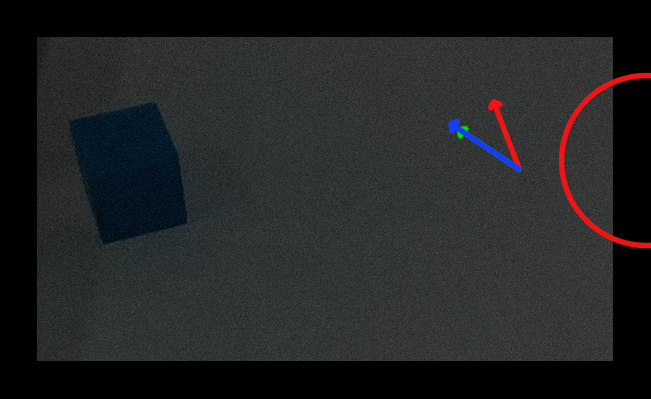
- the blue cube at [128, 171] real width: 5.0 cm
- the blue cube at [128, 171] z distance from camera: 51.5 cm
